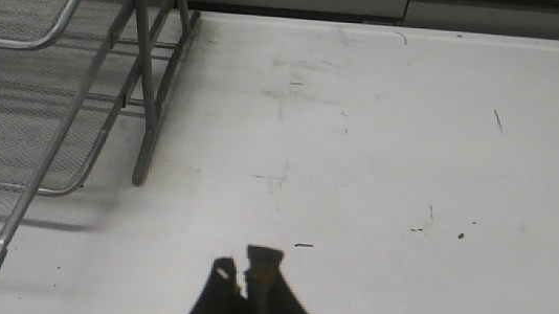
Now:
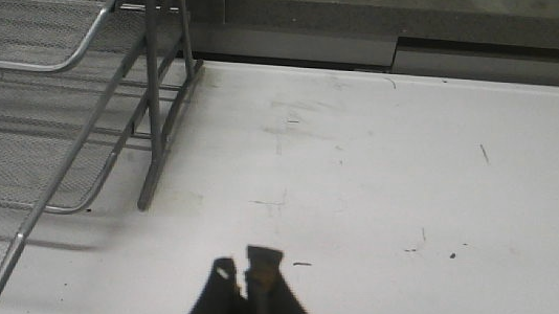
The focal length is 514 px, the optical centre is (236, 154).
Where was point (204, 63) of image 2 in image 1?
[201, 15]
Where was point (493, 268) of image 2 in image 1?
[503, 249]
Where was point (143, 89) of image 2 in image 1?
[137, 50]
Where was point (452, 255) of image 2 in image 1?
[460, 235]
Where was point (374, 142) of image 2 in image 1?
[382, 107]
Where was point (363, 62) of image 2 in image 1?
[373, 13]
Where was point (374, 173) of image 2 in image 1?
[381, 142]
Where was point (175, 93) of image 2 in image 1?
[170, 52]
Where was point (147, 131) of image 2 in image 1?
[140, 97]
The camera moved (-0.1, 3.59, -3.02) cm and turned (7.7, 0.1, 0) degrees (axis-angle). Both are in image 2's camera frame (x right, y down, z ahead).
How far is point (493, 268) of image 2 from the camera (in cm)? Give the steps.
Match in image 1: (503, 249)
Lens distortion: small
Without the rotation = (503, 249) rotated by (-7.7, -0.1, 0) degrees = (511, 323)
Disparity in y = 323 − 268 = 55 px
Pixels from centre = 323 − 154 = 169 px
Depth = (focal length × move down − pixels from centre × move ahead) / disparity = (514 × 3.59 − 169 × (-3.02)) / 55 = (1845.26 − (-510.38)) / 55 = 2355.64 / 55 = 42.8 cm
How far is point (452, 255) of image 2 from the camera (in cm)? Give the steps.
Match in image 1: (460, 235)
Lens distortion: small
Without the rotation = (460, 235) rotated by (-7.7, -0.1, 0) degrees = (466, 308)
Disparity in y = 308 − 255 = 53 px
Pixels from centre = 308 − 154 = 154 px
Depth = (focal length × move down − pixels from centre × move ahead) / disparity = (514 × 3.59 − 154 × (-3.02)) / 53 = (1845.26 − (-465.08)) / 53 = 2310.34 / 53 = 43.6 cm
